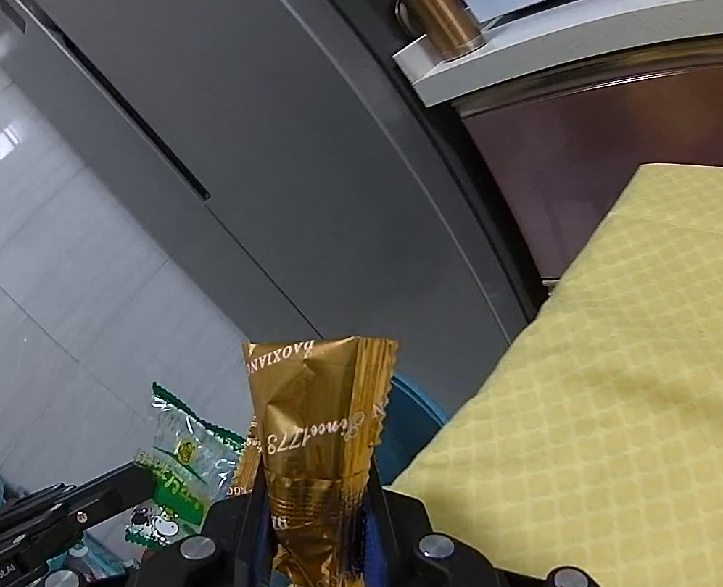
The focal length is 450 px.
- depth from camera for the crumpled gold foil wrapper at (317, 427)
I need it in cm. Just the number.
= 9.9
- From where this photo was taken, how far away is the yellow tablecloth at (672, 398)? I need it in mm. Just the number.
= 158
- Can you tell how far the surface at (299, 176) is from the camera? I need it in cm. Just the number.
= 68.6
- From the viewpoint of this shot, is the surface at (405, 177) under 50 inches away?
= Yes.
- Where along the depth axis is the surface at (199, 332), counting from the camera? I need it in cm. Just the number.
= 126.8
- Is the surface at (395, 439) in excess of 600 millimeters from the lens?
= No.
